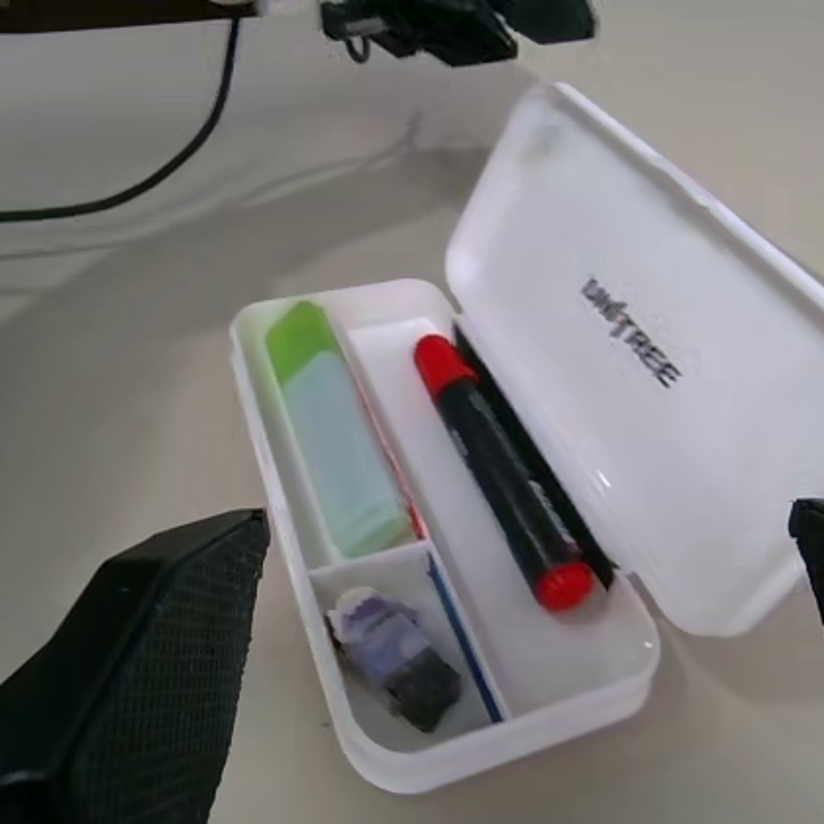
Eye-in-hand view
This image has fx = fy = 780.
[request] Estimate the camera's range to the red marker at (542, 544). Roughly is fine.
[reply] 22 cm
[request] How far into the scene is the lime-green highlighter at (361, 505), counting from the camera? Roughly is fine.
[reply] 24 cm
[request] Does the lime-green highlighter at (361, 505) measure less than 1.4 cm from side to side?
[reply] no
